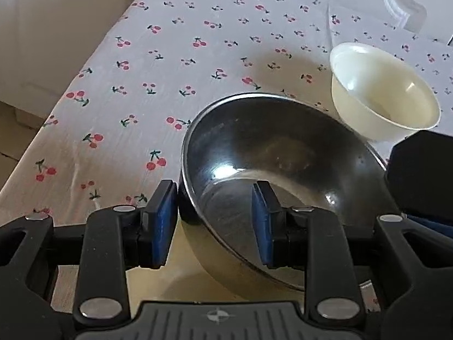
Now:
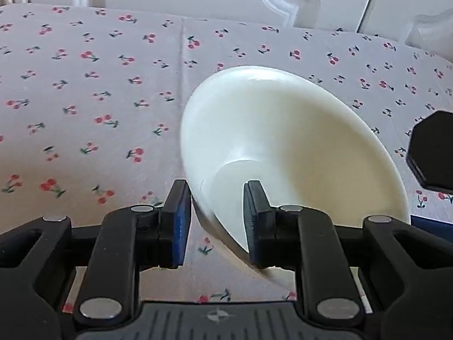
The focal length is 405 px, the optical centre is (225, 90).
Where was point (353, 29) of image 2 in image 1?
[445, 42]
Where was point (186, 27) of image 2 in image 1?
[331, 7]
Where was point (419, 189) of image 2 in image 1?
out of view
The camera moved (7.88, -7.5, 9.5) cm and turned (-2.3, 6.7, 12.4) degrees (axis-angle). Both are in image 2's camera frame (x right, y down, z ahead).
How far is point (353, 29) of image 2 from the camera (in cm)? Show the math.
Match in image 1: (445, 42)
Lens distortion: too large to triangulate
Depth by eye ≈ 41.6 cm
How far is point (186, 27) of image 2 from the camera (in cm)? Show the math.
Match in image 1: (331, 7)
Lens distortion: small
Corrected for the turn = (331, 7) rotated by (2.3, -6.7, -12.4) degrees = (261, -24)
Disparity in x = 261 − 186 = 75 px
Pixels from centre = 261 − 225 = 36 px
Depth = (focal length × move right − pixels from centre × move ahead) / disparity = (405 × 7.88 − 36 × 9.5) / 75 = (3191.4 − 342) / 75 = 2849.4 / 75 = 38.0 cm
